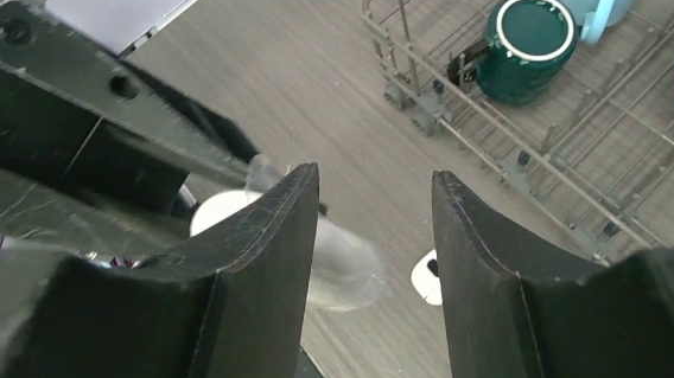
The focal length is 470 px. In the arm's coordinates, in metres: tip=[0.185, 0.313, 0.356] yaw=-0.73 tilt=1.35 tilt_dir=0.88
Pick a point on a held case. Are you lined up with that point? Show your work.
Held case: at (345, 262)
Going straight down, the gripper lands at: (447, 303)
Error right in the picture: about -0.013 m
Error up in the picture: about -0.022 m (measured parallel to the ground, though from here the point appears above the landing spot)
Picture right, in the arm's axes = (cos(yaw), sin(yaw)) = (cos(-0.73), sin(-0.73)) = (0.745, -0.667)
Picture up, in the arm's axes = (-sin(yaw), cos(yaw)) = (0.667, 0.745)
Move = error right * picture right + error up * picture up = -0.013 * (0.745, -0.667) + (-0.022) * (0.667, 0.745) = (-0.024, -0.008) m
New position = tip + move = (0.185, 0.313) + (-0.024, -0.008) = (0.161, 0.305) m
Length of the move = sqrt((-0.024)^2 + (-0.008)^2) = 0.025 m
Lined up (within 0.02 m)? 0.025 >= 0.02, so no
